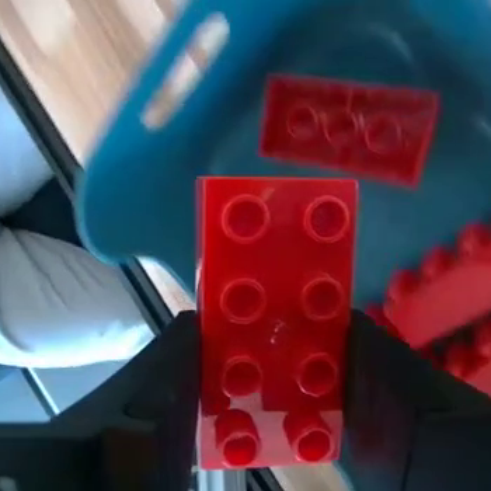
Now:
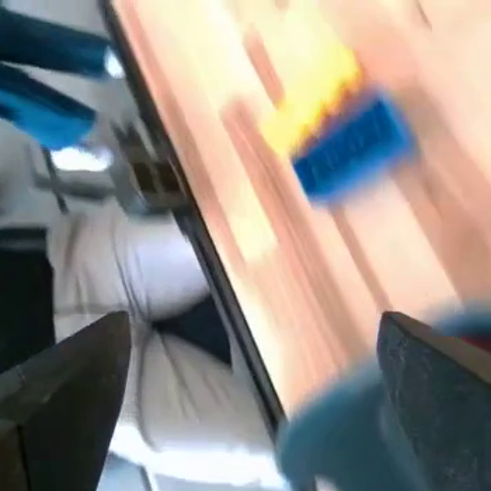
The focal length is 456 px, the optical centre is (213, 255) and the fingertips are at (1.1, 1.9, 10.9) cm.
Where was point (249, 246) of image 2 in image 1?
[44, 35]
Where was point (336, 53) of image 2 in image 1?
out of view
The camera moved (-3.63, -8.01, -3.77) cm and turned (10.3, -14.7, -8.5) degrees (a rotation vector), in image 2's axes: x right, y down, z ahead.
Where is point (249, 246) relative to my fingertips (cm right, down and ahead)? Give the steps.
In image 1: (44, 35)
Lens distortion: small
Without the rotation = (44, 35) rotated by (-10.3, 14.7, 8.5) degrees = (199, 125)
Shift in y = 125 - 246 = -121 px
Pixels from centre = 125 - 255 = -130 px
Depth = (focal length * move down - pixels from centre * move ahead) / shift = (456 * (-8.01) - (-130) * (-3.77)) / (-121) = (-3652.56 - 490.1) / (-121) = -4142.66 / (-121) = 34.2 cm
Right of the camera = (x - centre x) * depth / focal length = (249 - 213) * 34.2 / 456 = 2.7 cm
Down from the camera = (y - centre y) * depth / focal length = (246 - 255) * 34.2 / 456 = -0.7 cm
From the fingertips = (right, down, depth) - fingertips = (2.7, -0.7, 34.2) - (1.1, 1.9, 10.9) = (1.6, -2.6, 23.3) cm
Is that point where the fingertips would close? no
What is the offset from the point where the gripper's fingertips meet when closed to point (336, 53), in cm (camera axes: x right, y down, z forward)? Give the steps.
In image 1: out of view, so can't triangulate
Depth ~ 27.1 cm
Right of the camera = (x - centre x) * depth / focal length = (336 - 213) * 27.1 / 456 = 7.3 cm
Down from the camera = (y - centre y) * depth / focal length = (53 - 255) * 27.1 / 456 = -12.0 cm
From the fingertips = (right, down, depth) - fingertips = (7.3, -12.0, 27.1) - (1.1, 1.9, 10.9) = (6.2, -13.9, 16.2) cm
Is that point where the fingertips would close? no
